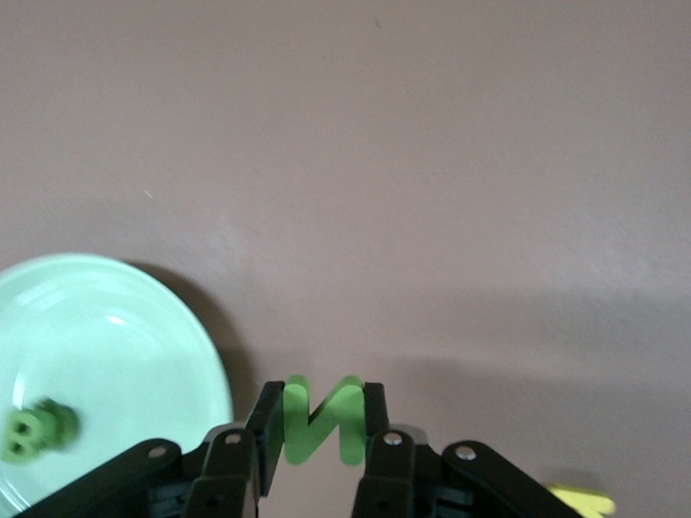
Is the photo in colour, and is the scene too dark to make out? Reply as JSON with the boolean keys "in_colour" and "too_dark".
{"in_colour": true, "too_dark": false}
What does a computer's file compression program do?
It makes files take up less storage space by encoding their data more efficiently.
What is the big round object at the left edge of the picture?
It is a pale green plate or shallow dish.
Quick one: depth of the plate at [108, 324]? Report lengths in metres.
about 0.273 m
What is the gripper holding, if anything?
The gripper is holding a green piece shaped like the letter N.
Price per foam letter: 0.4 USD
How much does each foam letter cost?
Each foam letter costs 0.4 USD.
